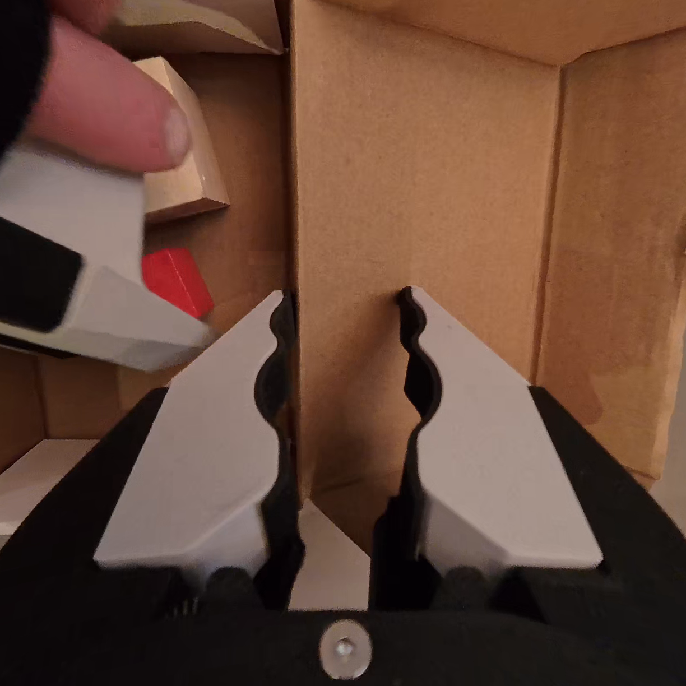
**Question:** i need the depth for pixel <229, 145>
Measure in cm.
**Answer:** 16.3

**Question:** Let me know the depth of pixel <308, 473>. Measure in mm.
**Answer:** 145

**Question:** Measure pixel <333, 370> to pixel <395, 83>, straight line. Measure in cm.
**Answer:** 8.8

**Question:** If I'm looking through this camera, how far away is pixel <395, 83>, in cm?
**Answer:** 13.1

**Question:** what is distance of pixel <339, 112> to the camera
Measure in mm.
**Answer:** 125

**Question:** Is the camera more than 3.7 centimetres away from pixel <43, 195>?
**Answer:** yes

